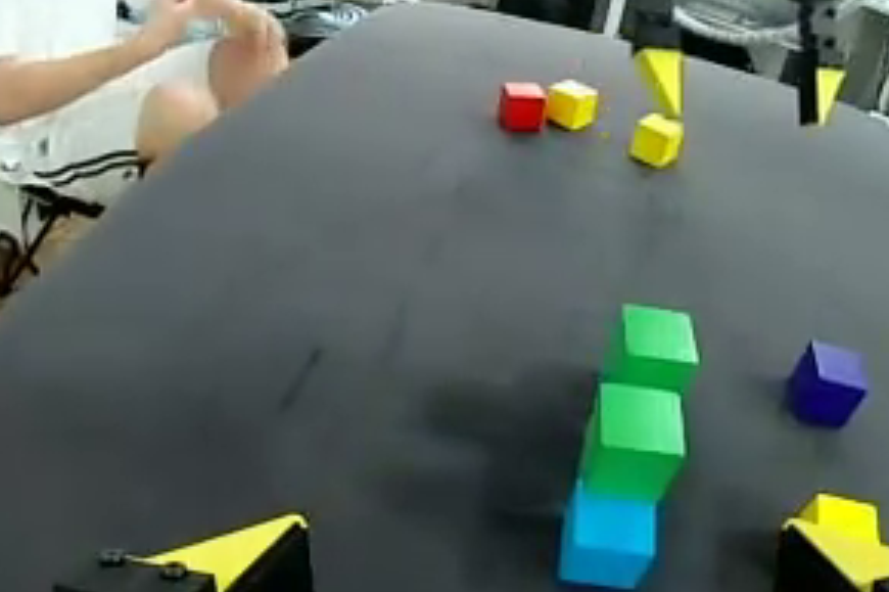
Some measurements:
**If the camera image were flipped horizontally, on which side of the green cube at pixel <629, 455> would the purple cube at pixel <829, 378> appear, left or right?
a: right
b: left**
b

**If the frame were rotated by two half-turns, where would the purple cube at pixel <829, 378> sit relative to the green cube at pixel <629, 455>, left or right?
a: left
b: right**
b

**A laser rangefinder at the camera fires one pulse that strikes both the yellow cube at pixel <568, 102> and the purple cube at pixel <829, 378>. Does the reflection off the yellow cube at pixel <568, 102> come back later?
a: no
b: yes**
b

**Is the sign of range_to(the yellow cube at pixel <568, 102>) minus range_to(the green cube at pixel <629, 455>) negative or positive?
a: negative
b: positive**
b

